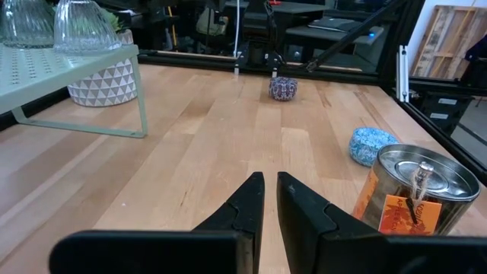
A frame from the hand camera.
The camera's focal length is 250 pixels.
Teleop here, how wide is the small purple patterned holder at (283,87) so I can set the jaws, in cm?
Approx. 6.1 cm

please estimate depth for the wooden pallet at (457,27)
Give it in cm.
Approx. 315.9 cm

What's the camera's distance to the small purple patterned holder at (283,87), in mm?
Approx. 525 mm

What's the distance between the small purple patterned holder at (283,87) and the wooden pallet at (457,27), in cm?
Approx. 398.1 cm

